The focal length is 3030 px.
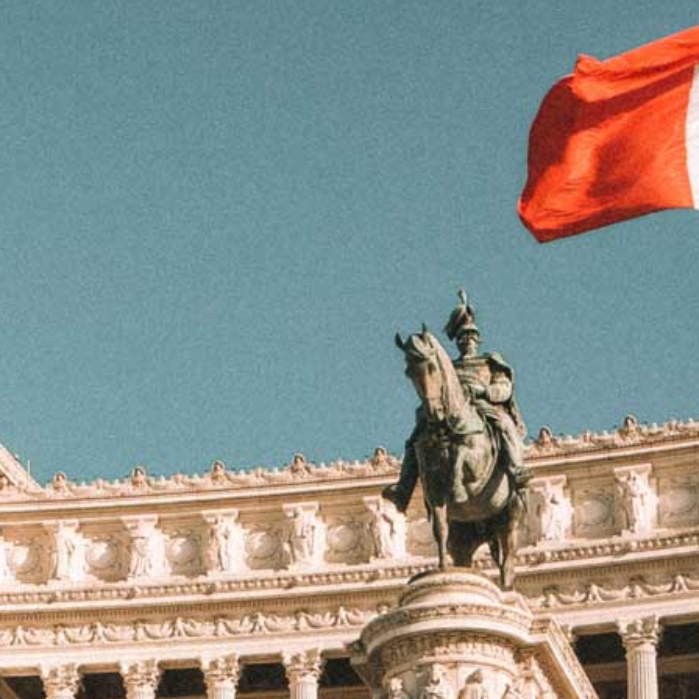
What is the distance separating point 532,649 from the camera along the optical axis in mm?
49299

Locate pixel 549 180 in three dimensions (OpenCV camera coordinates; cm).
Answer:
(259, -219, 3921)

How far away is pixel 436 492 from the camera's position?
163 ft

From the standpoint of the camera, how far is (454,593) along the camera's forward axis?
48680 millimetres

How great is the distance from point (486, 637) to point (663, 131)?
12.5 m

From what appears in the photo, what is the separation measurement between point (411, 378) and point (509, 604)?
13.3 feet

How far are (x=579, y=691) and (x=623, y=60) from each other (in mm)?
18787

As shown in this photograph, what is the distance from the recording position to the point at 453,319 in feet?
171

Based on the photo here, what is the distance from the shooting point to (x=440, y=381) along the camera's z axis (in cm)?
4977

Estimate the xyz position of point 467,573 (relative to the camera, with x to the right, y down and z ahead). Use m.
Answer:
(1.93, 3.66, 49.47)

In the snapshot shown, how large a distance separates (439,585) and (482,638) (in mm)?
1162

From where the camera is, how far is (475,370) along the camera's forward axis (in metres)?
51.1

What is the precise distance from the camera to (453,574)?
4916 cm

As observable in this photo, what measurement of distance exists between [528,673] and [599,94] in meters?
13.2

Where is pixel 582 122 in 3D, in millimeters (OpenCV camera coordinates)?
(3019, -2936, 39290)

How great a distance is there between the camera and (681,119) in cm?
3819

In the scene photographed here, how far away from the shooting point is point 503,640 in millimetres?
48590
